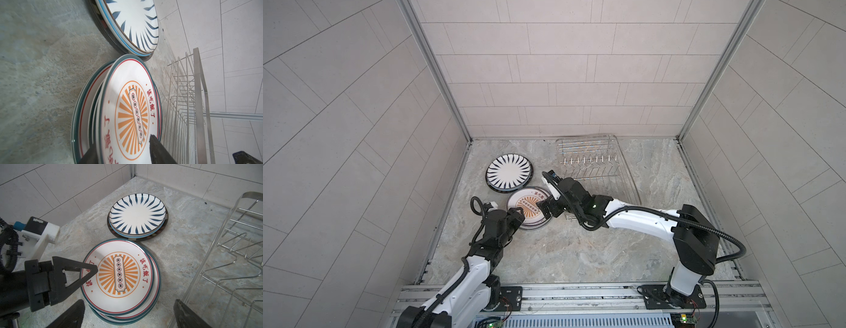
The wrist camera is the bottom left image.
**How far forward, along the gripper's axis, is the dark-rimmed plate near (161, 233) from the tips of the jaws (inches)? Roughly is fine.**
10 inches.

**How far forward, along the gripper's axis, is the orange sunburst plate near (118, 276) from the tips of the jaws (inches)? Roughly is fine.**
5 inches.

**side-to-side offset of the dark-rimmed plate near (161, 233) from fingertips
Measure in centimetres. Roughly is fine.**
Right: 12 centimetres.

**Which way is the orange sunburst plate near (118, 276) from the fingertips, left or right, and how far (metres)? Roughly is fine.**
Left: 0.02 metres.

